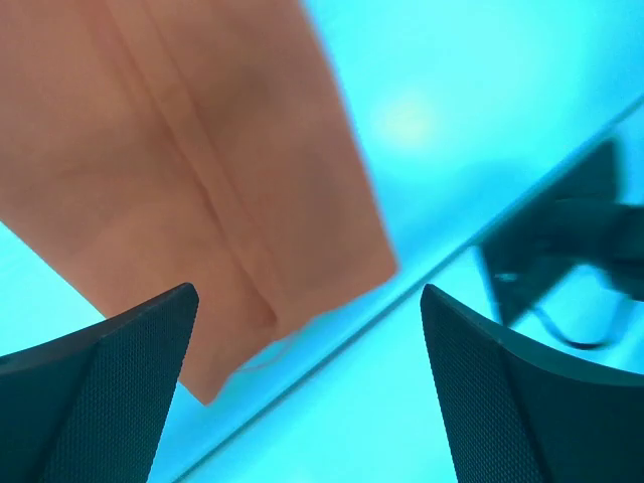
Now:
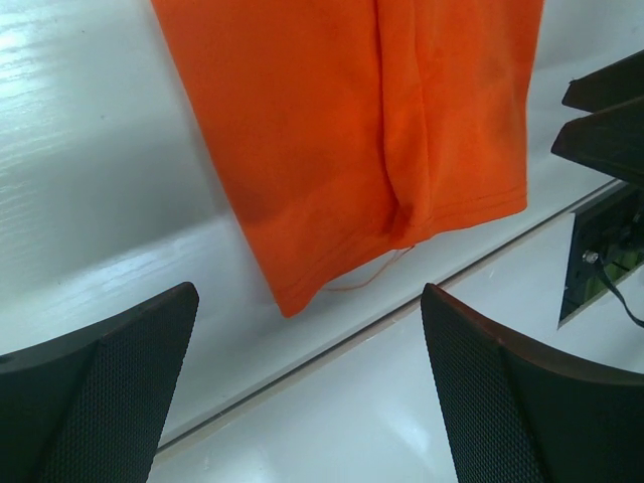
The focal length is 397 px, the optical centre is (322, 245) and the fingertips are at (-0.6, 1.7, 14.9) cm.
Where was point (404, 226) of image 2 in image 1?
[275, 324]
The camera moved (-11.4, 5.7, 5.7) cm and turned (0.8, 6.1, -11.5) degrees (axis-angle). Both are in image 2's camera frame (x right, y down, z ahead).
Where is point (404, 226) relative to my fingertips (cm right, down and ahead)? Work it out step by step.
Same point in image 1: (275, 324)
Lens distortion: small
With the camera's turn undone = (275, 324) rotated by (-0.8, -6.1, 11.5) degrees = (216, 316)
Disparity in x = 216 − 404 = -188 px
Pixels from centre = 216 − 322 = -106 px
Depth = (focal length × move right − pixels from centre × move ahead) / disparity = (397 × (-11.4) − (-106) × 5.7) / (-188) = (-4525.8 − (-604.2)) / (-188) = -3921.6 / (-188) = 20.9 cm
Right of the camera = (x − centre x) × depth / focal length = (404 − 322) × 20.9 / 397 = 4.3 cm
Down from the camera = (y − centre y) × depth / focal length = (226 − 245) × 20.9 / 397 = -1.0 cm
Offset = (right, down, depth) − fingertips = (4.3, -1.0, 20.9) − (-0.6, 1.7, 14.9) = (4.9, -2.7, 6.0) cm
Between the fingers? no
